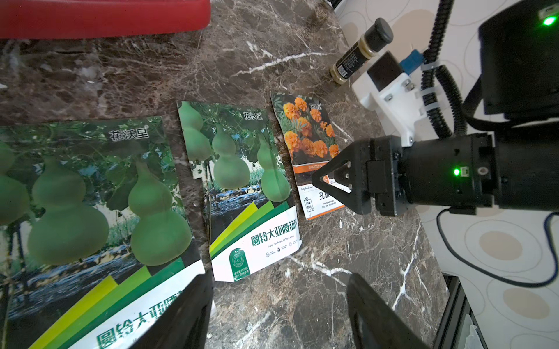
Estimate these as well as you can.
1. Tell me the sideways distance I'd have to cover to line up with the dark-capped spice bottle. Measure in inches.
right by 5.6 inches
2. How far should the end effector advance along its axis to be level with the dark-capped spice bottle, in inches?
12.7 inches
